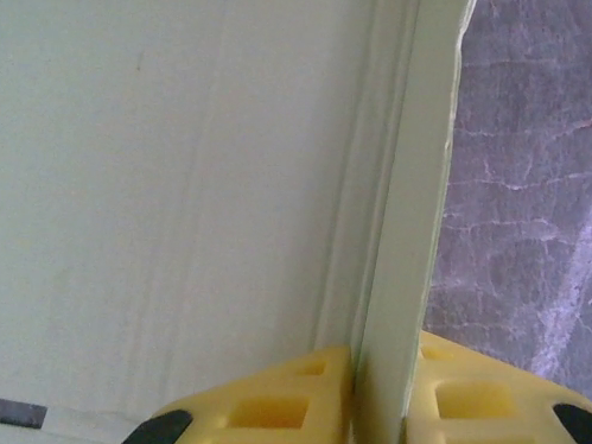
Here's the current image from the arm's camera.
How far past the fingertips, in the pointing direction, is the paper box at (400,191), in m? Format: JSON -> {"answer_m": 0.018}
